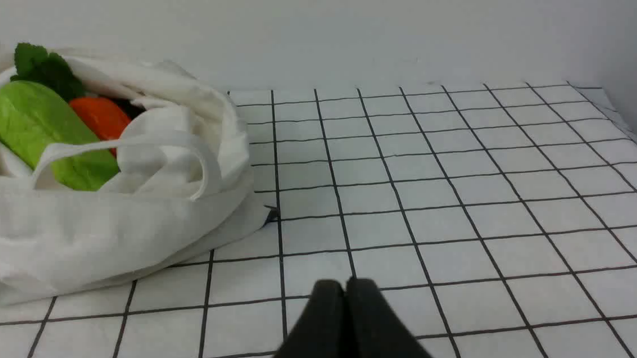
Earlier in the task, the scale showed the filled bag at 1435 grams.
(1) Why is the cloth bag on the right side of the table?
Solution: The cloth bag is actually on the left side of the table.
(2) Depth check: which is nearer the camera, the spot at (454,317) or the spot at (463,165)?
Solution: spot at (454,317)
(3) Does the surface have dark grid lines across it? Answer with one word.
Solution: Yes
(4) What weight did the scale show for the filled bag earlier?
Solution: The scale showed 1435 grams.
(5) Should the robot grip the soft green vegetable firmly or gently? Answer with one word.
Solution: Gently
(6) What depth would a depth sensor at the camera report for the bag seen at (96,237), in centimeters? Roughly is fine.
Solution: 27
